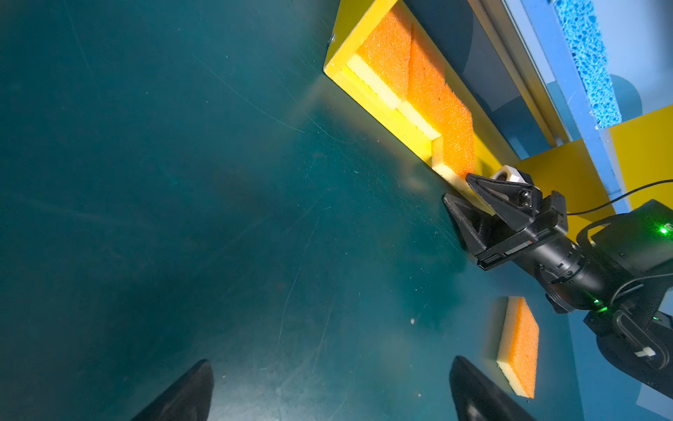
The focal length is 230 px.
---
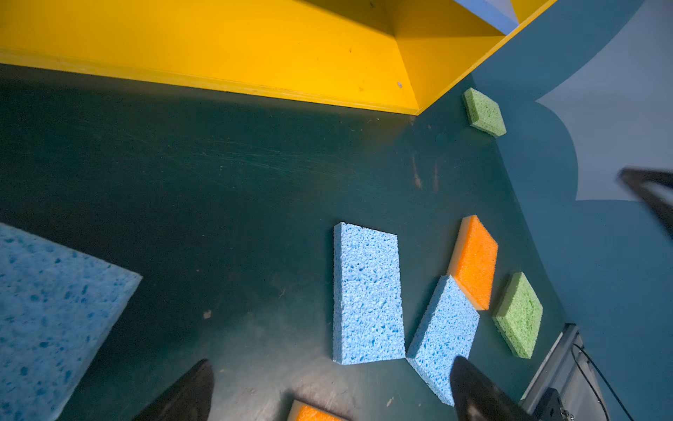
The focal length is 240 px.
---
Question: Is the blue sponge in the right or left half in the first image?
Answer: right

